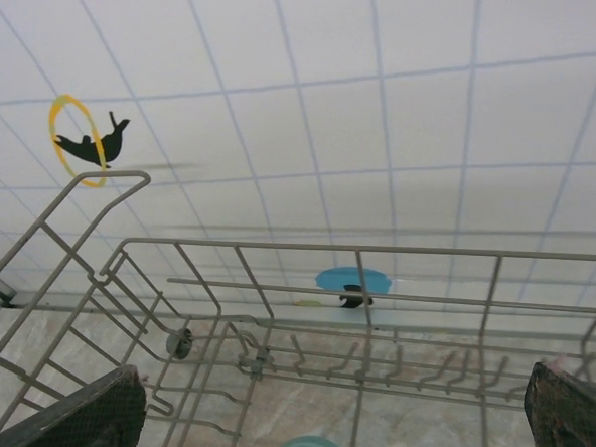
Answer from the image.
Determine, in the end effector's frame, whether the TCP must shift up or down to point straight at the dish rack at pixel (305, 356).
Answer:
Down.
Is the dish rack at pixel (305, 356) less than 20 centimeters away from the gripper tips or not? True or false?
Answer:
False.
